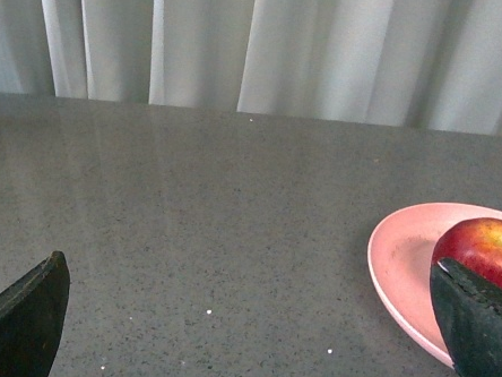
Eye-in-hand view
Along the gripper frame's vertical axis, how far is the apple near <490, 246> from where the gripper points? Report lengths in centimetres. 16.0 cm down.
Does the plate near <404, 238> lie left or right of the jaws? Right.
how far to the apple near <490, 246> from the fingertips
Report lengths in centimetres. 34.4 cm.
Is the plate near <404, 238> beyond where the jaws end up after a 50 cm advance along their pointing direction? No.
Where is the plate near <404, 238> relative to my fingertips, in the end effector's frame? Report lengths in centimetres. 19.7 cm to the right, 21.6 cm down, 29.0 cm forward.
